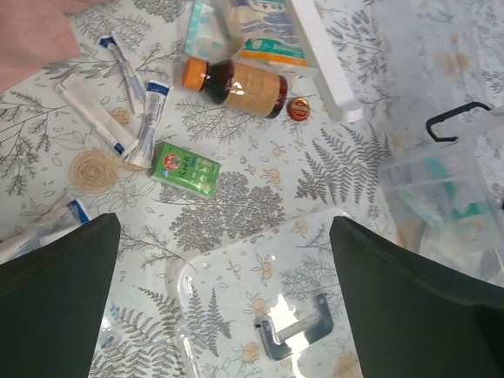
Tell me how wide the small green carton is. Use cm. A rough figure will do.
3

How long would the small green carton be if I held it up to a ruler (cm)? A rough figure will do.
6

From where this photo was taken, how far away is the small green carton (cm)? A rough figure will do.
34

